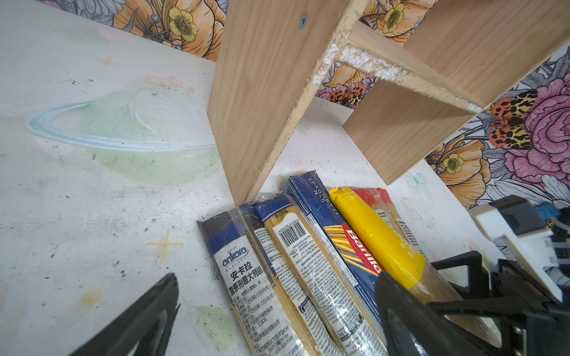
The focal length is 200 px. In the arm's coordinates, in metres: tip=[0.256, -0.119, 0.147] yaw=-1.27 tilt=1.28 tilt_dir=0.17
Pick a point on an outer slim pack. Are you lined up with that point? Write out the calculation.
Outer slim pack: pixel (278, 334)
Where the gripper would land if lowered vertically: (214, 335)
Offset right in the picture ≈ 0.048 m
Offset up in the picture ≈ -0.001 m
Picture right, in the arm's axes = (cos(yaw), sin(yaw)) = (cos(-1.27), sin(-1.27)) = (0.296, -0.955)
Picture up, in the arm's axes = (-sin(yaw), cos(yaw)) = (0.955, 0.296)
Move = offset right × picture right + offset up × picture up = 0.048 × (0.296, -0.955) + (-0.001) × (0.955, 0.296) = (0.013, -0.046) m
Target = tip + move = (0.256, -0.119) + (0.013, -0.046) = (0.269, -0.165) m
Length of the move = √(0.013² + (-0.046)²) = 0.048 m
Lined up (within 0.02 m)? 0.048 ≥ 0.02, so no
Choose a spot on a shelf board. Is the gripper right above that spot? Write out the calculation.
Shelf board: pixel (371, 53)
Where the gripper would land if lowered vertically: (214, 335)
Offset right in the picture ≈ 0.043 m
Offset up in the picture ≈ 0.134 m
Picture right, in the arm's axes = (cos(yaw), sin(yaw)) = (cos(-1.27), sin(-1.27)) = (0.296, -0.955)
Picture up, in the arm's axes = (-sin(yaw), cos(yaw)) = (0.955, 0.296)
Move = offset right × picture right + offset up × picture up = 0.043 × (0.296, -0.955) + 0.134 × (0.955, 0.296) = (0.141, -0.001) m
Target = tip + move = (0.256, -0.119) + (0.141, -0.001) = (0.397, -0.120) m
Length of the move = √(0.141² + (-0.001)²) = 0.141 m
Lined up (within 0.02 m)? 0.141 ≥ 0.02, so no
